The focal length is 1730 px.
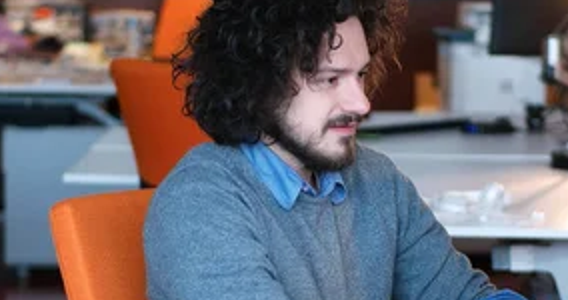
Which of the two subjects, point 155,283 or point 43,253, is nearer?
point 155,283

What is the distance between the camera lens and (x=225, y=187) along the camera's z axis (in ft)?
7.30

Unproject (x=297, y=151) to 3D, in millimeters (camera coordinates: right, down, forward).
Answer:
(17, 1, 2298)

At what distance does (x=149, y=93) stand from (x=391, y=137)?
0.74 meters

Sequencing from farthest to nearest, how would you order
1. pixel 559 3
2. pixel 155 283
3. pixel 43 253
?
pixel 43 253, pixel 559 3, pixel 155 283

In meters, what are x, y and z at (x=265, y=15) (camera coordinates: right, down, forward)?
(-0.03, -0.18, 2.30)

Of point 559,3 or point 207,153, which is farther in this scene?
point 559,3

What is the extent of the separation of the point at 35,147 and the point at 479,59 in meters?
1.83

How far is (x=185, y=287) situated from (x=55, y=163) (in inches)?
172

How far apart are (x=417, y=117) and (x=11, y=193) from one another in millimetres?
1994

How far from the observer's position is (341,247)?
2.40 m

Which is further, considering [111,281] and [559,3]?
[559,3]

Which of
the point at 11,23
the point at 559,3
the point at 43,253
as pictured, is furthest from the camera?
the point at 11,23

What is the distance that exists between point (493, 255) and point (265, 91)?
1398mm

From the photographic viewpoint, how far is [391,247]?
2.47m

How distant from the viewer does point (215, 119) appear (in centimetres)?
233

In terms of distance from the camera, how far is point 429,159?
4249mm

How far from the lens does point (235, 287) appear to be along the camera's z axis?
213 cm

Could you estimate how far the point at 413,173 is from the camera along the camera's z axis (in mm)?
3987

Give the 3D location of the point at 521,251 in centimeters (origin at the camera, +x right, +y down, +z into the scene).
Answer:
(48, 20, 347)

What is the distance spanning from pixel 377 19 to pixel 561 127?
264 centimetres

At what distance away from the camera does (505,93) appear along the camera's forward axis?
701 centimetres

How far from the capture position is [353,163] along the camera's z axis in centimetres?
236
